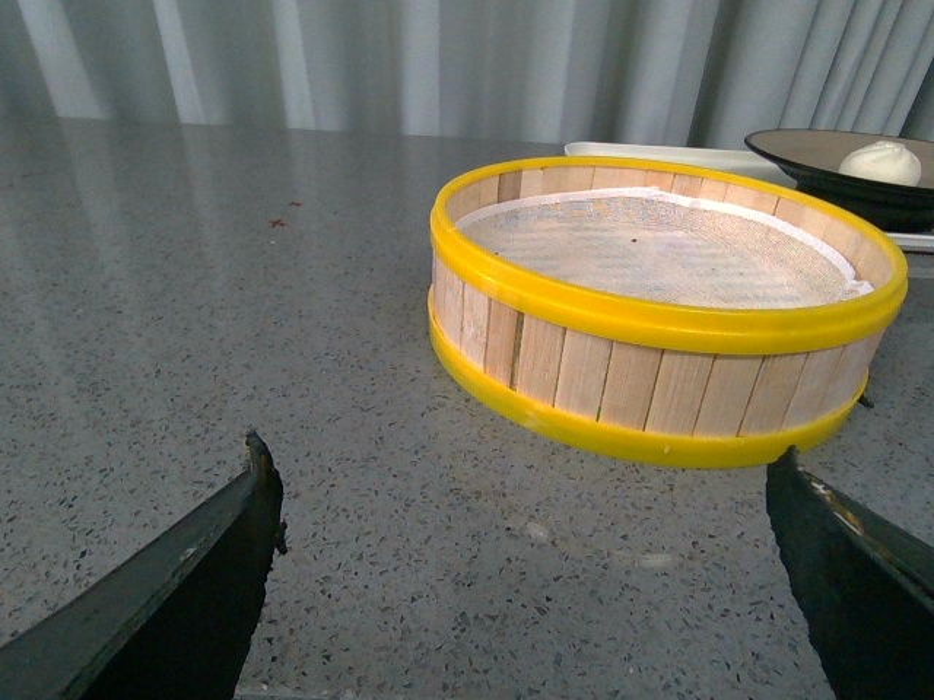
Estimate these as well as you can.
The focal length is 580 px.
From the hand's current position, the steamer basket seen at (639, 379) is to the right.
From the hand's current position, the plate seen at (880, 207) is to the right.
The estimated depth of the steamer basket from the camera is 20.8 centimetres.
Depth-wise, along the approach, the plate seen at (880, 207) lies in front of the fingers by 29.4 centimetres.
